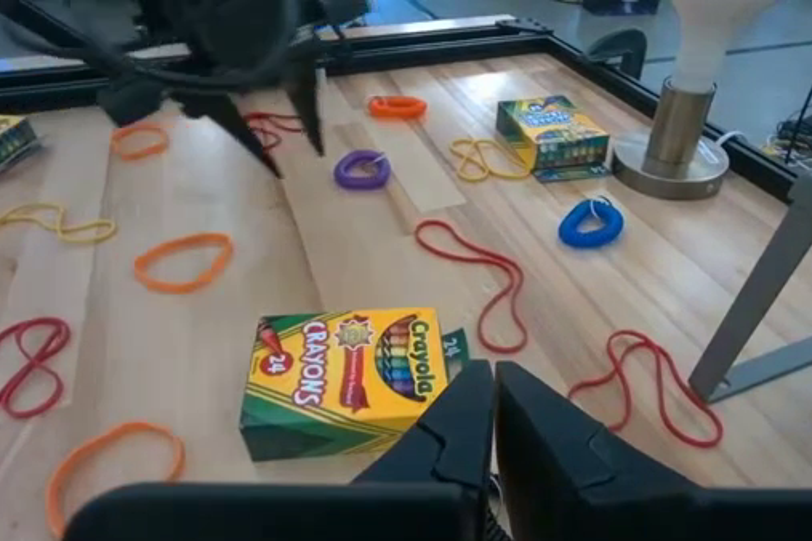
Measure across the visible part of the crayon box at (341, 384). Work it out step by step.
Real size ≈ 7.3 cm
Opposite edges: (337, 315), (346, 452)
Apparent size = √((346 - 337)² + (452 - 315)²) = 137 px
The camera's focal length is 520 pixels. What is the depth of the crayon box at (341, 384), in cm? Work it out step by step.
Distance from the camera = focal length · real size / apparent size = 520 · 7.3 / 137 = 27.7 cm
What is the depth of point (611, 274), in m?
0.358
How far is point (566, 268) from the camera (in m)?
0.363
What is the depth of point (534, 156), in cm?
45.0
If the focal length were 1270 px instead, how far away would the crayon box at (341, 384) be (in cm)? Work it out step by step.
Distance from the camera = focal length · real size / apparent size = 1270 · 7.3 / 137 = 67.7 cm
